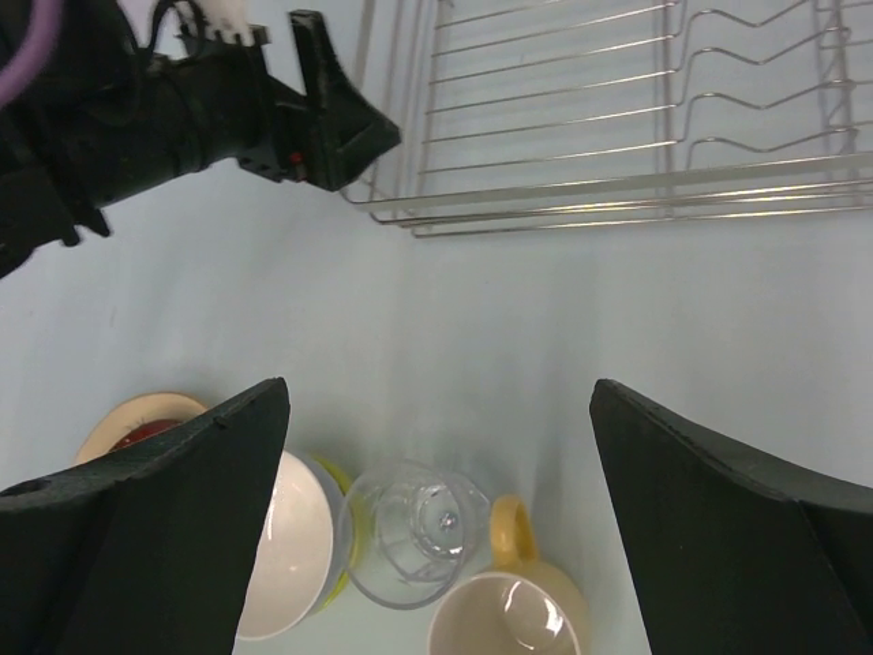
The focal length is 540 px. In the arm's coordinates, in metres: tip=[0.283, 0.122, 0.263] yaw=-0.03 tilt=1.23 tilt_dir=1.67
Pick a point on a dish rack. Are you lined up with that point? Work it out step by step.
Dish rack: pixel (547, 115)
Where the gripper would land, going straight down: (573, 458)
Offset right in the picture ≈ 0.004 m
Offset up in the picture ≈ 0.276 m
Picture right, in the arm's axes = (cos(yaw), sin(yaw)) = (cos(-0.03), sin(-0.03)) = (1.000, -0.030)
Picture up, in the arm's axes = (-sin(yaw), cos(yaw)) = (0.030, 1.000)
Move = offset right * picture right + offset up * picture up = 0.004 * (1.000, -0.030) + 0.276 * (0.030, 1.000) = (0.012, 0.276) m
Goal = tip + move = (0.283, 0.122) + (0.012, 0.276) = (0.295, 0.398) m
Distance to move = sqrt(0.012^2 + 0.276^2) = 0.276 m
Lined up (within 0.02 m)? 0.276 >= 0.02, so no
